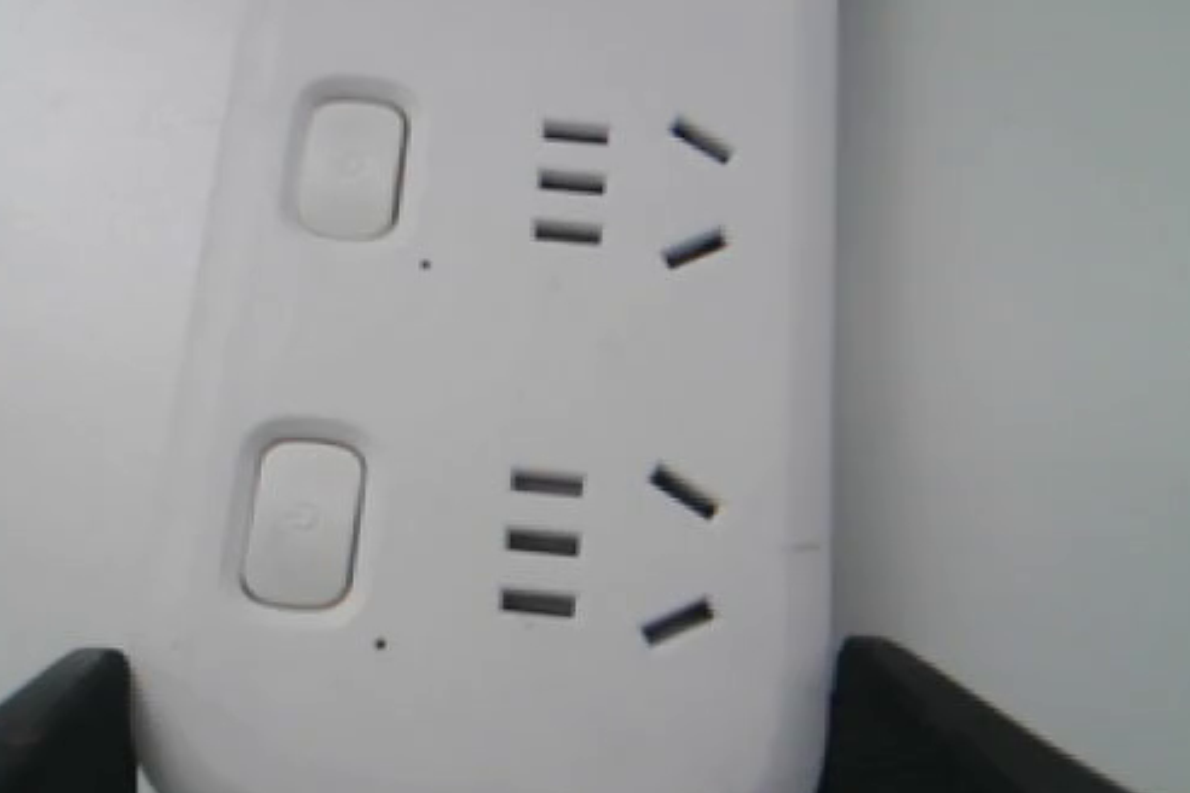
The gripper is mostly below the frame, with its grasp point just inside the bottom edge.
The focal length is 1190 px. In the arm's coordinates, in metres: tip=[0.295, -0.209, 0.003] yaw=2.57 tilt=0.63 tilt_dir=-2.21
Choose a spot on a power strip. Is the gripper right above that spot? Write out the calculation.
Power strip: at (497, 550)
Spot straight below the gripper: (483, 778)
Error right in the picture ~ -0.001 m
Error up in the picture ~ 0.020 m
Picture right, in the arm's axes = (cos(yaw), sin(yaw)) = (cos(2.57), sin(2.57)) = (-0.841, 0.541)
Picture up, in the arm's axes = (-sin(yaw), cos(yaw)) = (-0.541, -0.841)
Move = error right * picture right + error up * picture up = -0.001 * (-0.841, 0.541) + 0.020 * (-0.541, -0.841) = (-0.010, -0.017) m
New position = tip + move = (0.295, -0.209) + (-0.010, -0.017) = (0.285, -0.226) m
Distance to move = sqrt((-0.010)**2 + (-0.017)**2) = 0.01972 m
Lined up (within 0.02 m)? 0.01972 < 0.02, so yes
